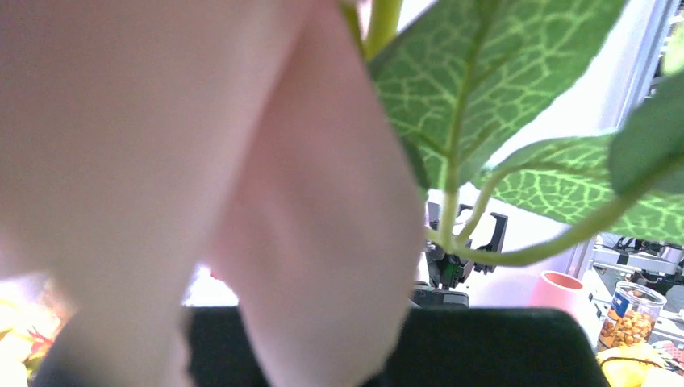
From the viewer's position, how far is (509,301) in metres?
0.876

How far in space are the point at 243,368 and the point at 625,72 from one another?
0.935 meters

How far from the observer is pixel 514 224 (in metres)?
0.808

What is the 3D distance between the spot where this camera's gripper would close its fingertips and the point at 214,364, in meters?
0.119

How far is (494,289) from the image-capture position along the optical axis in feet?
2.896

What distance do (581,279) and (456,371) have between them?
948 mm

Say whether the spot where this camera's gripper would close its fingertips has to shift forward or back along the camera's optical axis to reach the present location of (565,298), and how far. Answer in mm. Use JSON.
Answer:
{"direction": "forward", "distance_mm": 572}

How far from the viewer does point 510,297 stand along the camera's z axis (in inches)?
34.39

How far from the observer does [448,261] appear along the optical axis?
17.79 inches

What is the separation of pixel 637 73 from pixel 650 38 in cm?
6.6

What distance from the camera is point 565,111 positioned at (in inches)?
29.92

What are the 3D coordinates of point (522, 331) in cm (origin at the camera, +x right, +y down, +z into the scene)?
(1.7, 1.3, 3.3)

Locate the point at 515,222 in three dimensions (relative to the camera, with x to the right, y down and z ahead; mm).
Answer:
(401, 60, 808)

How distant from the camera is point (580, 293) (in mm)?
720

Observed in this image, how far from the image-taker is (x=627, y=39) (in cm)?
70.0

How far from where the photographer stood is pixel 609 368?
0.100 feet

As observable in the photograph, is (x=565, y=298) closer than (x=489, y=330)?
No

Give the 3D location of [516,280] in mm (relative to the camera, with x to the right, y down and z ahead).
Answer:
(433, 208, 864)

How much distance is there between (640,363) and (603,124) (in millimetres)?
582

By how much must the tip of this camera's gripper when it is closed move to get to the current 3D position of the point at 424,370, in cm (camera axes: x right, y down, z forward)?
(1.0, -0.2, -11.6)

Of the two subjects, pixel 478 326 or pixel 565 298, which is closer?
pixel 478 326

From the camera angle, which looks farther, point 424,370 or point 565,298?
point 565,298

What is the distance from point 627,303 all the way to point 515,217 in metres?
0.439
